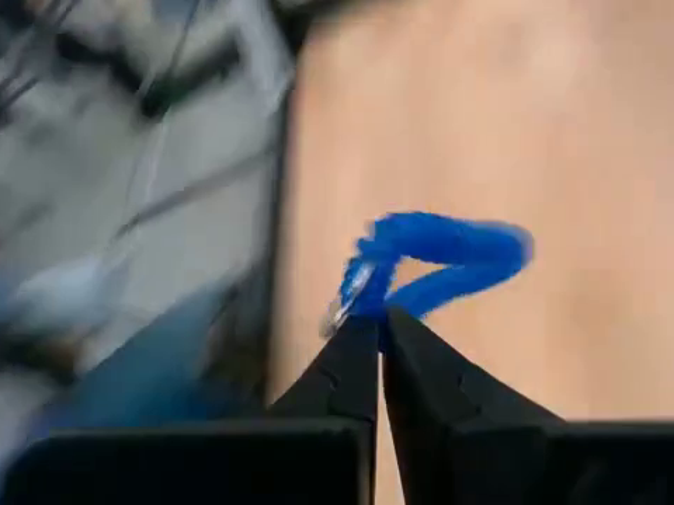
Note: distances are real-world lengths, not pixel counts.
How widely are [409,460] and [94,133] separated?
10.917 feet

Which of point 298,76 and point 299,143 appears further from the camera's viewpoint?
point 298,76

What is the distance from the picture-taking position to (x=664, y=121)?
0.276 meters

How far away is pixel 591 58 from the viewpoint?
328 millimetres

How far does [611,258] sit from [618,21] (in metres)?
0.200

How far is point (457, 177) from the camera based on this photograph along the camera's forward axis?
0.337m

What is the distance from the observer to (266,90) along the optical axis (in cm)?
52.2

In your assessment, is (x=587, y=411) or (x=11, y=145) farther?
(x=11, y=145)

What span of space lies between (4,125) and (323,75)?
3771mm

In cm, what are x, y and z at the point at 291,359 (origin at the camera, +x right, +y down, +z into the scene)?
(-3.3, 7.7, 33.0)

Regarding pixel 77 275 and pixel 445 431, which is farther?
pixel 77 275

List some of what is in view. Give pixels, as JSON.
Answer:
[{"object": "blue rubber band", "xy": [437, 260]}]

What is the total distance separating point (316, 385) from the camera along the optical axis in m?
0.067

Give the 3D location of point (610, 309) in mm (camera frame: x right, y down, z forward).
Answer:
(144, 30, 239)

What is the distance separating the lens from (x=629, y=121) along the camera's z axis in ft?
0.945

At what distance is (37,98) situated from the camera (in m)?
3.446

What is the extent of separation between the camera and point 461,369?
0.073m

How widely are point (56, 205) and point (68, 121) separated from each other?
112.0 centimetres
